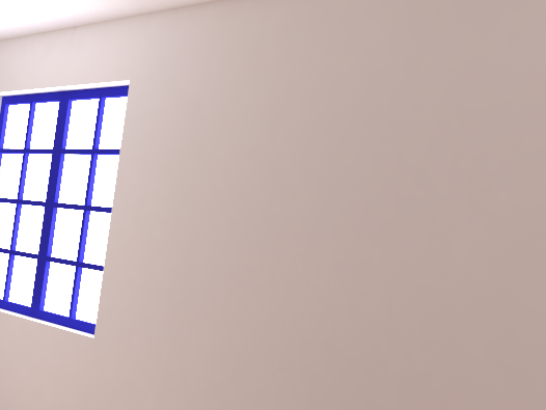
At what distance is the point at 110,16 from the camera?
524cm

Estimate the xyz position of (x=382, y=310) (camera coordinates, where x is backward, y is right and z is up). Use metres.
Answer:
(-3.57, 0.43, -0.41)

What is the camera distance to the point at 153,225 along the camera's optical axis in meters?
4.76

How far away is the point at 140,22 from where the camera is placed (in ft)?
16.8

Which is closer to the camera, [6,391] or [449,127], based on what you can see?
[449,127]

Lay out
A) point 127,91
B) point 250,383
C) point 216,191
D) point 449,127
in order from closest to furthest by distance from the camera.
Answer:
1. point 449,127
2. point 250,383
3. point 216,191
4. point 127,91

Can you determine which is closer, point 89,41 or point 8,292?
point 89,41

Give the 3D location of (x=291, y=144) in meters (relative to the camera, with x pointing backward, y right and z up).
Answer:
(-4.09, 0.08, 0.26)

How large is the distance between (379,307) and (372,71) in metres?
0.97

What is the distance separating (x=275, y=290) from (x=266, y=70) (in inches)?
40.4

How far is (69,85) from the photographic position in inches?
220

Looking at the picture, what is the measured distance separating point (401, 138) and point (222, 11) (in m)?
1.40

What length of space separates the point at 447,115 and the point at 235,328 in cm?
141

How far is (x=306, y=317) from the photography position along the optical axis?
3.86m

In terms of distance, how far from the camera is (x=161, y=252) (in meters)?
4.68

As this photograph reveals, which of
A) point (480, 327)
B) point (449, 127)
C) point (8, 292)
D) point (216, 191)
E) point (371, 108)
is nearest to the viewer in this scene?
point (480, 327)

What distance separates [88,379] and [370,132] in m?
2.25

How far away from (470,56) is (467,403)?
4.16ft

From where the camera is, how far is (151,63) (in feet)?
16.4

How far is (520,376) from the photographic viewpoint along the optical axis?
121 inches

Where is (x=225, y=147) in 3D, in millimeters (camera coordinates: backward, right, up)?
(-4420, -225, 271)

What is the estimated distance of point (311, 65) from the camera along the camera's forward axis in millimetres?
4065

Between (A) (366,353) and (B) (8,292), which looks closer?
(A) (366,353)
